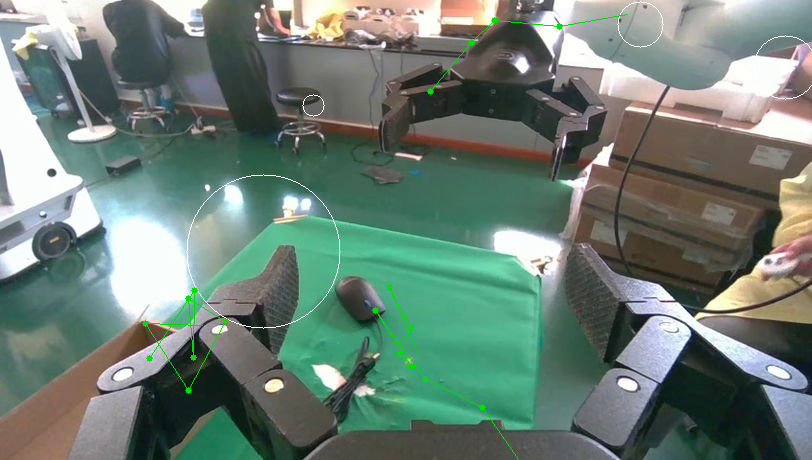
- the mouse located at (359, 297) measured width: 5.9 cm
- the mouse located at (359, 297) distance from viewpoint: 69.5 cm
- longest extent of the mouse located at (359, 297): 9.4 cm
